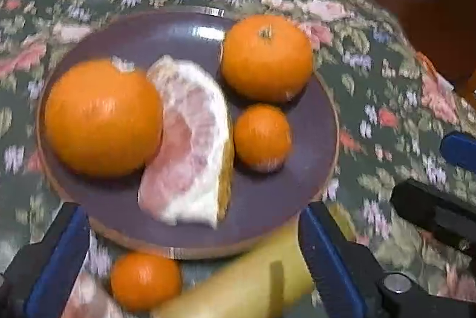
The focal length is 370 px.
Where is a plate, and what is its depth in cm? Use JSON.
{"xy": [308, 188], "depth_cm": 20.7}
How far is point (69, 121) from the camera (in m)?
0.176
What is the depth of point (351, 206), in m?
0.208
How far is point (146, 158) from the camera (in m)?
0.201
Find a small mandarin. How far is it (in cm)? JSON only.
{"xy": [261, 137], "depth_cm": 20.2}
